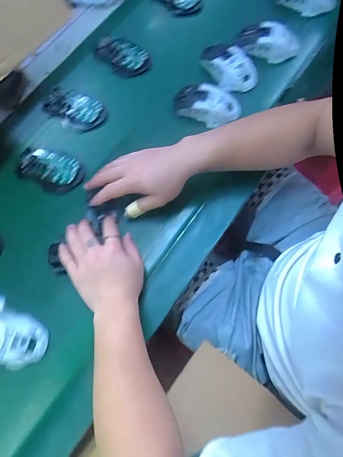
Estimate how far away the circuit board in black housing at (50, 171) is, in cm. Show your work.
Endpoints: (19, 160), (83, 180)
Real size ≈ 11.3 cm
Apparent size = √((83 - 19)² + (180 - 160)²) = 67 px
Focal length ≈ 310 px
Distance = focal length × real size / apparent size = 310 × 11.3 / 67 = 52.3 cm
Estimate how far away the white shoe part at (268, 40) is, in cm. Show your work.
Endpoints: (237, 43), (300, 43)
Real size ≈ 11.6 cm
Apparent size = 300 - 237 = 63 px
Distance = focal length × real size / apparent size = 310 × 11.6 / 63 = 57.1 cm
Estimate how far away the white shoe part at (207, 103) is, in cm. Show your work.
Endpoints: (178, 91), (239, 118)
Real size ≈ 11.7 cm
Apparent size = √((239 - 178)² + (118 - 91)²) = 67 px
Distance = focal length × real size / apparent size = 310 × 11.7 / 67 = 54.1 cm
